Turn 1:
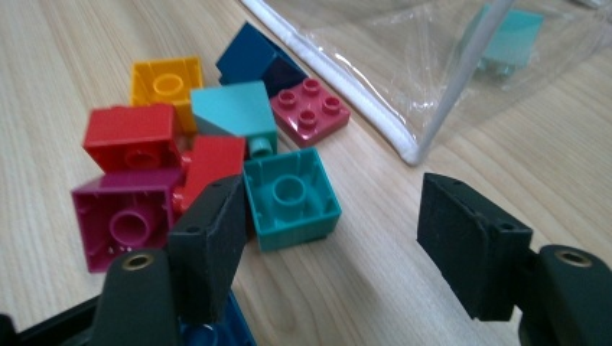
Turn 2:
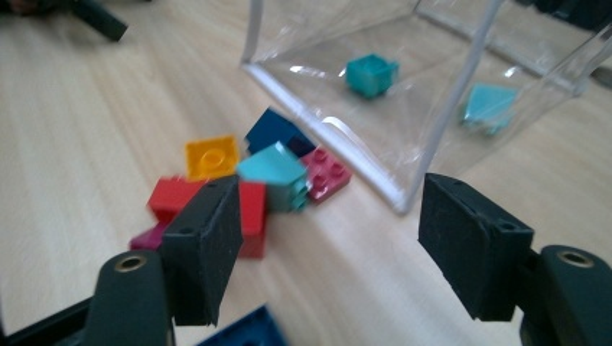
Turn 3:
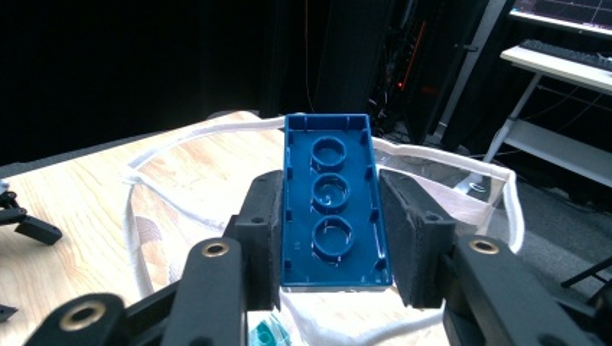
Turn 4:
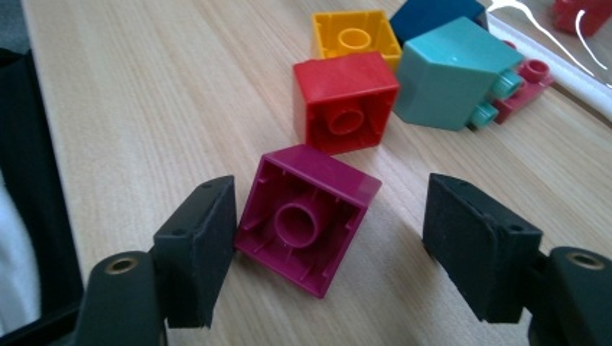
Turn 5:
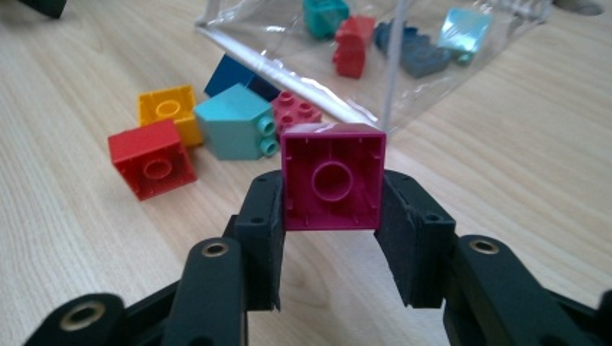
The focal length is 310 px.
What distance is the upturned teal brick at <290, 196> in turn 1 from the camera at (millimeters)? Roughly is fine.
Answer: 127
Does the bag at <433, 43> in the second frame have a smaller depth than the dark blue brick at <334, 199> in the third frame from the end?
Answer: No.
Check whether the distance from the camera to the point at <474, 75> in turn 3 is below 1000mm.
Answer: No.
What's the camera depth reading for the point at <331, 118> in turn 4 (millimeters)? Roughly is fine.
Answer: 108
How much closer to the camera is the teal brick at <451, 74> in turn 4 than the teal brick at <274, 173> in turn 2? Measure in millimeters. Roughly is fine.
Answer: 67
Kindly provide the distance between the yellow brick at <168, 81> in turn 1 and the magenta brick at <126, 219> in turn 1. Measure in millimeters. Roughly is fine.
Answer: 70
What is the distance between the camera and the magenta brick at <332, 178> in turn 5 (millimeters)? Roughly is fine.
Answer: 98
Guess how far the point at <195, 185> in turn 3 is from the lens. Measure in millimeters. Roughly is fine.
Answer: 486
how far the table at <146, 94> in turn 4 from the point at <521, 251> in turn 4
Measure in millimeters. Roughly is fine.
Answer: 147
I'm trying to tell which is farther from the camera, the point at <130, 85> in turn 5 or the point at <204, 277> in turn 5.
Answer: point at <130, 85> in turn 5
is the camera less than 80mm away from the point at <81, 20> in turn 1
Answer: No.
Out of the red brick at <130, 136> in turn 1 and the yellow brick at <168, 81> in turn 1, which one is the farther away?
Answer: yellow brick
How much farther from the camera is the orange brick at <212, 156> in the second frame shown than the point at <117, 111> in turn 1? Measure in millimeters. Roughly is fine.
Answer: 71
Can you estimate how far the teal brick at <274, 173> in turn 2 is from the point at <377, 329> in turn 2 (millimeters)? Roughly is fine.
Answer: 97
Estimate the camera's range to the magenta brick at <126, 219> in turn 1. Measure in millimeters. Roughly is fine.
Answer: 114
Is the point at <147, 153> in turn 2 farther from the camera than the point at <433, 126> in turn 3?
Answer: No.
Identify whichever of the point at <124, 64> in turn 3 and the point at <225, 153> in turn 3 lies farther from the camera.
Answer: point at <124, 64> in turn 3
